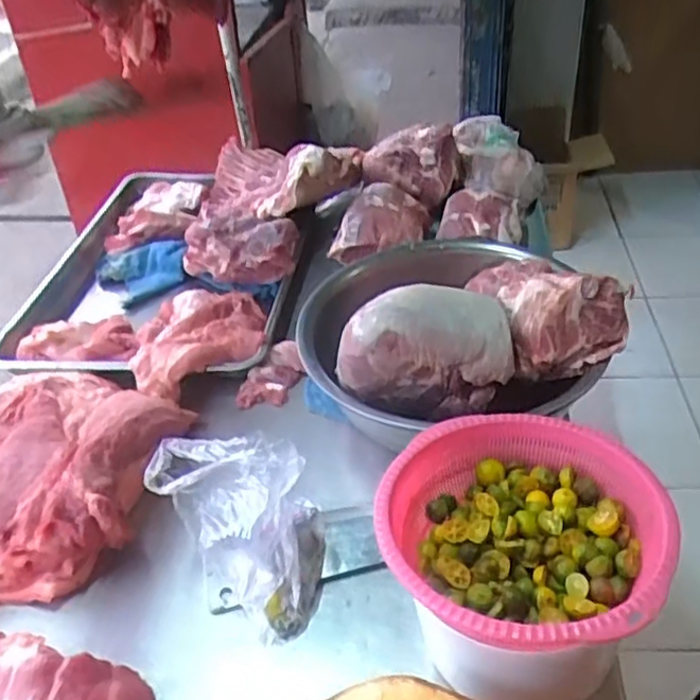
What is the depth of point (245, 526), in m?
0.646
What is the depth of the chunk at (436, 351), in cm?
80.4
